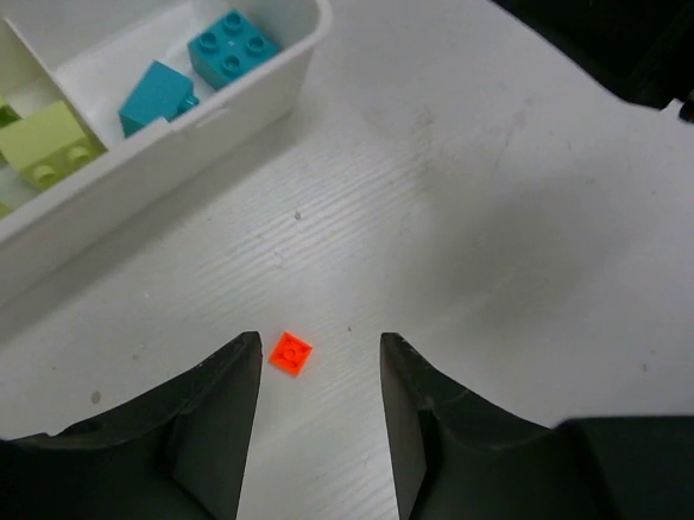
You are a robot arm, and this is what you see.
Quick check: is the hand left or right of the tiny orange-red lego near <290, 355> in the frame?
right
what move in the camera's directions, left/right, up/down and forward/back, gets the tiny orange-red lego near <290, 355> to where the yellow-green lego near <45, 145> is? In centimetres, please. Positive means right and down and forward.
(-9.7, -9.2, -3.8)
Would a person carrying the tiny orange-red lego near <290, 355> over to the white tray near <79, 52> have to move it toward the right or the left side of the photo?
left
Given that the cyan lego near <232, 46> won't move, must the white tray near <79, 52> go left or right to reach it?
right
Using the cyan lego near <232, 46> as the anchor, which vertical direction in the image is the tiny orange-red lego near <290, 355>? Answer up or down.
down
